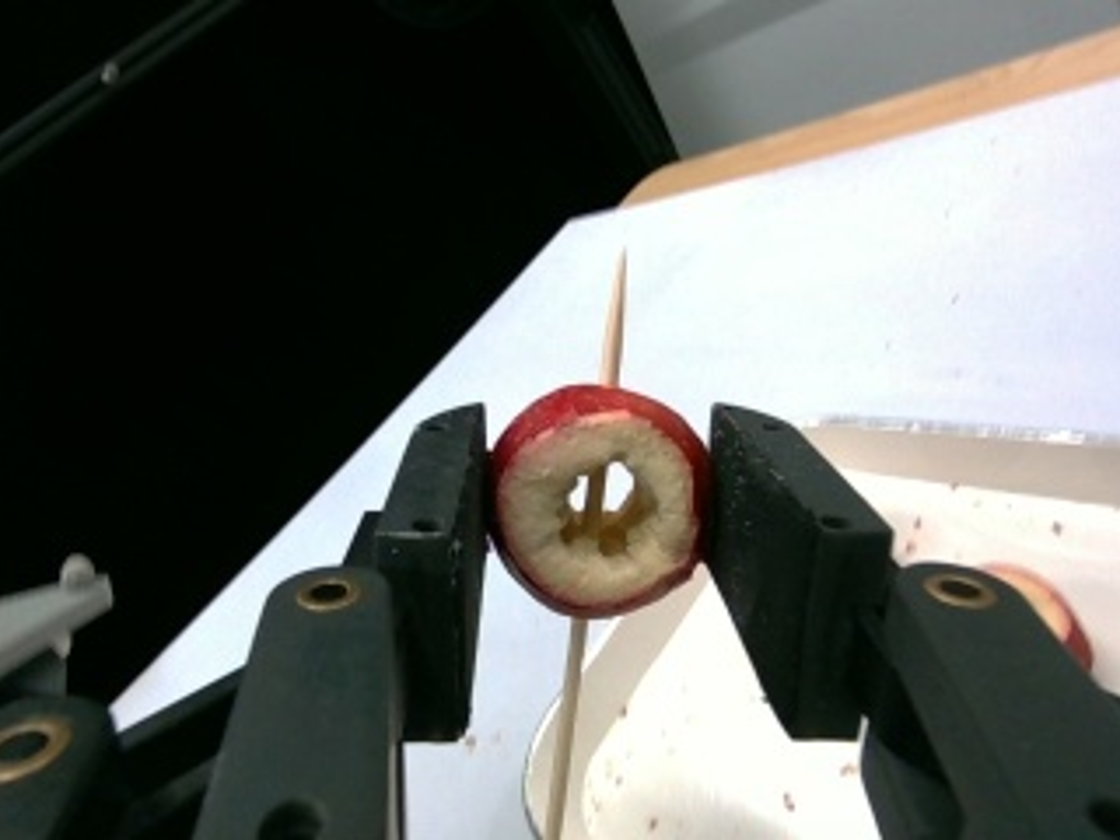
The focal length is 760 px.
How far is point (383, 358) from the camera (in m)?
1.213
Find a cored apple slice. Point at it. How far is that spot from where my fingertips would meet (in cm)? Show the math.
Where the fingertips would meet: pixel (594, 463), depth ≈ 11.2 cm
Cored apple slice: pixel (600, 565), depth ≈ 8.3 cm
Forward = object depth − fingertip depth = 8.3 − 11.2 = -2.9 cm
Right of the fingertips ≈ -0.2 cm
Down from the fingertips ≈ 0.9 cm
Distance = √(forward² + right² + down²) = √((-2.9)² + (-0.2)² + 0.9²) = 3.0 cm
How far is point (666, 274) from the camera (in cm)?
44.0
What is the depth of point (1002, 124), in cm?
33.8
